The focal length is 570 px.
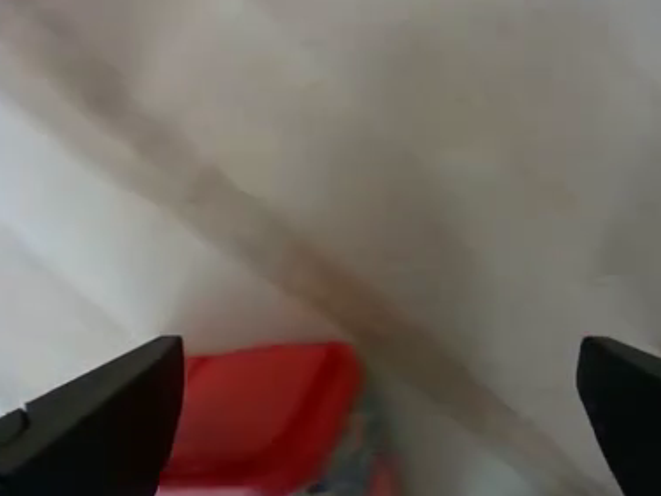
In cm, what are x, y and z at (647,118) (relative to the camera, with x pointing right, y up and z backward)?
(5.7, 2.3, -10.2)

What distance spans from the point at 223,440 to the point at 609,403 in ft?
0.23

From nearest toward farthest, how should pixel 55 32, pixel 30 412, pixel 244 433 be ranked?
pixel 30 412 → pixel 244 433 → pixel 55 32

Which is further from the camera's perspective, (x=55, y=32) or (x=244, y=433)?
(x=55, y=32)

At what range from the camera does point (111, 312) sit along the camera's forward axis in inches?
5.99

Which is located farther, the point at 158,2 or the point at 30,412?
the point at 158,2

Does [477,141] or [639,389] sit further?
[477,141]

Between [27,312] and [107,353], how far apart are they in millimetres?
27

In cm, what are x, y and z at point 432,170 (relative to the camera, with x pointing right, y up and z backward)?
(2.1, 1.6, -11.6)

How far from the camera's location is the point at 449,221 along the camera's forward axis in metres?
0.12

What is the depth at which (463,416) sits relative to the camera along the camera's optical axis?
5.26 inches

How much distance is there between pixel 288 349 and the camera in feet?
0.45

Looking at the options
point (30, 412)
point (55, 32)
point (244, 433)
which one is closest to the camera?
point (30, 412)

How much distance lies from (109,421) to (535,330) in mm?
87

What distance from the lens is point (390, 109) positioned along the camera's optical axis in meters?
0.11

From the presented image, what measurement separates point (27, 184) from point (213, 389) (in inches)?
2.84

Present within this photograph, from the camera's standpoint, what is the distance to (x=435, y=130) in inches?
4.44

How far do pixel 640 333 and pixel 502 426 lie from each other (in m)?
0.04

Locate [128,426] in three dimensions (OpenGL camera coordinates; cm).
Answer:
(-3.0, -2.6, -8.3)

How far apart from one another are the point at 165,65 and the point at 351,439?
9.2 cm

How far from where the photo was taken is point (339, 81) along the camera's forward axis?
11.5 centimetres

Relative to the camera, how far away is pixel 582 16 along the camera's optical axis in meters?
0.10

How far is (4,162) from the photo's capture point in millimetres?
144
